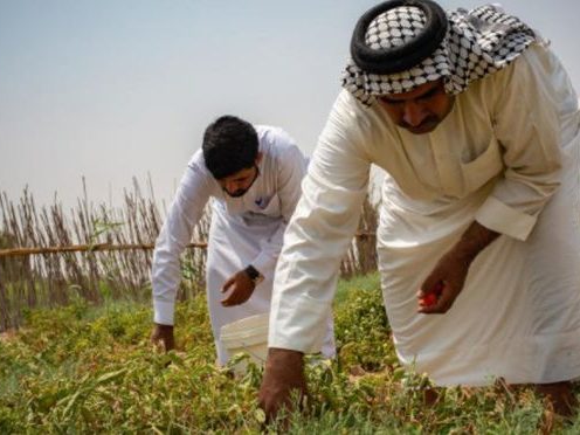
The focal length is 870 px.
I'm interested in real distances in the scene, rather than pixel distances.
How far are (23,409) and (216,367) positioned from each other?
1.82 ft

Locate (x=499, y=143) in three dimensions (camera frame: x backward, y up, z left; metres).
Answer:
(-2.85, 0.24, -0.69)

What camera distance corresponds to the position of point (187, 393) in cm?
245

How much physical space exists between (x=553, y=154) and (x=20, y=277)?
23.6 feet

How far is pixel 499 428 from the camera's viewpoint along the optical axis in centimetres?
202

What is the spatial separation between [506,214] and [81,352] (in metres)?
3.57

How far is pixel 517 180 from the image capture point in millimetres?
2860

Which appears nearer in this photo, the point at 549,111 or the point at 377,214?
the point at 549,111

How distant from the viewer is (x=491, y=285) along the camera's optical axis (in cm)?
315

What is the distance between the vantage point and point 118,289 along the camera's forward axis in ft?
31.4

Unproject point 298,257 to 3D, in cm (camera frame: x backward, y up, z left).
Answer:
(-265, -12, -3)

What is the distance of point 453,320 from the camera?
3.25 m

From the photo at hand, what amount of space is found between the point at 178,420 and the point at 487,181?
4.48ft

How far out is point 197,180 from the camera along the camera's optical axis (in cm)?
455

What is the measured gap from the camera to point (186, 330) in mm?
7017

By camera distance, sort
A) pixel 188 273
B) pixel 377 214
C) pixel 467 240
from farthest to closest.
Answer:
pixel 377 214 > pixel 188 273 > pixel 467 240

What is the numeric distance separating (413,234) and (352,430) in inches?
46.2

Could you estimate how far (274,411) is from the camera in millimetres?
2354

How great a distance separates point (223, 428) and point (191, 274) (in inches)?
281

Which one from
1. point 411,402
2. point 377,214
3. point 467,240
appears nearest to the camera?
point 411,402

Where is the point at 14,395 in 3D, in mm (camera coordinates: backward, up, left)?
(-2674, -542, 837)

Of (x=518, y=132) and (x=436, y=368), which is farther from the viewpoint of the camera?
(x=436, y=368)

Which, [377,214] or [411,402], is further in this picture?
[377,214]
